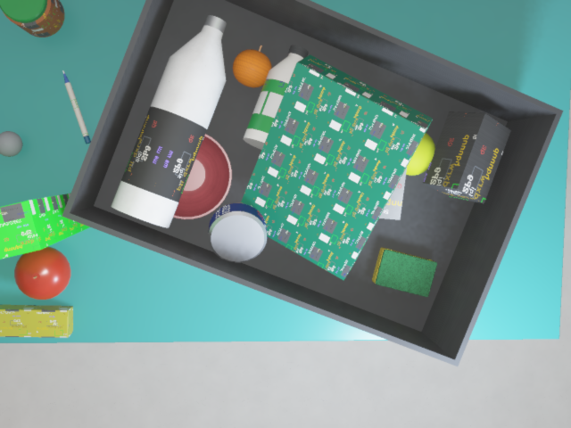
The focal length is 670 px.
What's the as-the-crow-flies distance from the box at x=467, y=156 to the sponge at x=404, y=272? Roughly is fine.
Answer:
About 22cm
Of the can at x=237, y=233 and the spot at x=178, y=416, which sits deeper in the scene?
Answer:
The spot at x=178, y=416
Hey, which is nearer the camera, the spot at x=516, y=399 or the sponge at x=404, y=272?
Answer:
The sponge at x=404, y=272
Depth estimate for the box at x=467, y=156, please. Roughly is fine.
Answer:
About 99cm
